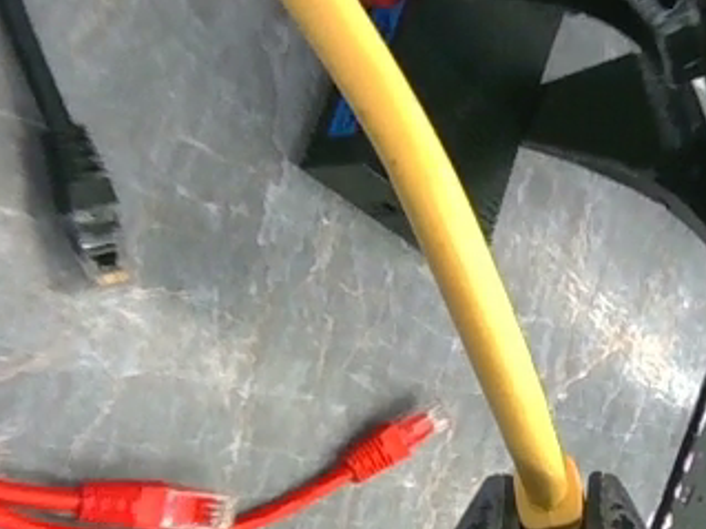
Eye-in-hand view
Input: How far back is the spot at (552,366) relative to the spot at (96,439), as seen by the camera, in centimeters?
Output: 11.2
Input: Estimate, in the real 3D scene, the distance from the spot at (96,439) to the spot at (552,366). In centimeters, please.
Output: 19.0
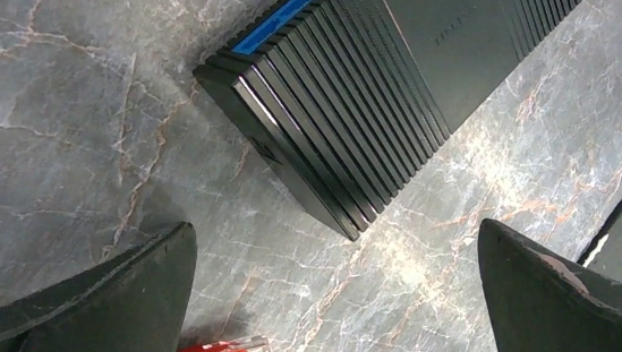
Input: Estimate, in the real 3D scene, the distance from the spot at (597,265) to the spot at (514,138). In centimeters, please.
Output: 13.5
